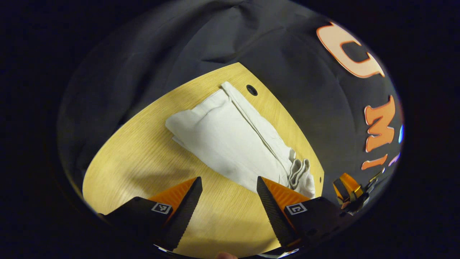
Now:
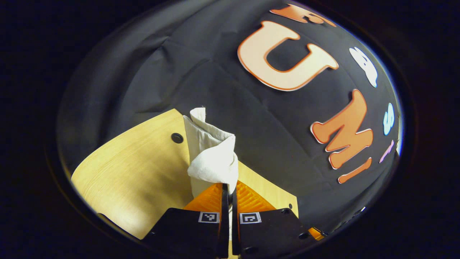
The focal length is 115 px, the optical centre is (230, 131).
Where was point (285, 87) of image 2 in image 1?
[355, 73]
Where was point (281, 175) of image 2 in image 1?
[325, 146]
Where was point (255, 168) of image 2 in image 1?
[307, 135]
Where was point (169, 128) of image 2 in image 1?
[242, 79]
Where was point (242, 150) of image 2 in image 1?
[304, 115]
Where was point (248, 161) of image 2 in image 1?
[304, 127]
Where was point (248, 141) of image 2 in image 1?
[313, 108]
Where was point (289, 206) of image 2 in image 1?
[319, 179]
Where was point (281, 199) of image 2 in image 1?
[316, 170]
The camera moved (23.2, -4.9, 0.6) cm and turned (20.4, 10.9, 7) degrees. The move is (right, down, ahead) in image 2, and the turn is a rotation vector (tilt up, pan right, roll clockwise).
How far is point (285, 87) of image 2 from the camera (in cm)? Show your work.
Same point in image 1: (355, 73)
Lens distortion: too large to triangulate
Depth ≈ 36.4 cm
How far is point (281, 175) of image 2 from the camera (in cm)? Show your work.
Same point in image 1: (325, 146)
Lens distortion: too large to triangulate
Depth ≈ 61.2 cm
